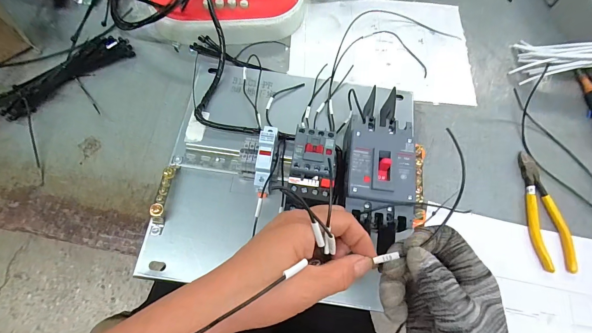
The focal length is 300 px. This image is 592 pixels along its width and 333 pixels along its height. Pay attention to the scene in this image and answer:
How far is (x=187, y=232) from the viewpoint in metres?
0.362

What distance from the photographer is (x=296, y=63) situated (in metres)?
0.476

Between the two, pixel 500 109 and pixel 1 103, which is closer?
pixel 1 103

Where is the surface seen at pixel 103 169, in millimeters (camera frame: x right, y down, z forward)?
(-257, 4, 397)

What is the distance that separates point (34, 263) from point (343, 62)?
1080mm

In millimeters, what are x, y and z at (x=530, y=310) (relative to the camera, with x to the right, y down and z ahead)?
(290, 179, 368)

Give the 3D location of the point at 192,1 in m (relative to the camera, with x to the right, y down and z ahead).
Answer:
(-0.156, -0.249, 0.448)

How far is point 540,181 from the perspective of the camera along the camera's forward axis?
41.5 centimetres

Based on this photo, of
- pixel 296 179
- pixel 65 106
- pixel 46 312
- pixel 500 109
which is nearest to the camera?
pixel 296 179

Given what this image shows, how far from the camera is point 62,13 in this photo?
486mm

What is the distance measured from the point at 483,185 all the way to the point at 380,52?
25.3 centimetres

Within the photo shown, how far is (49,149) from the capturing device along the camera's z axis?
396 millimetres

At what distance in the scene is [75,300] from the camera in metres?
0.873

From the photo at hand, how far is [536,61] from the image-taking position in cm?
47.1

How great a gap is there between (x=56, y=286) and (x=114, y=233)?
77.2cm

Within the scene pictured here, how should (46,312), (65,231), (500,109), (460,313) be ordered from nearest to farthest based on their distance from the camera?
(460,313) < (65,231) < (500,109) < (46,312)

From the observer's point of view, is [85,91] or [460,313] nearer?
[460,313]

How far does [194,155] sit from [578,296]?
51.6 centimetres

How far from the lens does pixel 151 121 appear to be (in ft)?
1.403

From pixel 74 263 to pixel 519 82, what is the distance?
47.78 inches

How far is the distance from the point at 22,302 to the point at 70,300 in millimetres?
140

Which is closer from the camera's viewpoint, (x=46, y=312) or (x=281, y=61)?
(x=281, y=61)

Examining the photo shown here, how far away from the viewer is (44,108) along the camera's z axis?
411 millimetres
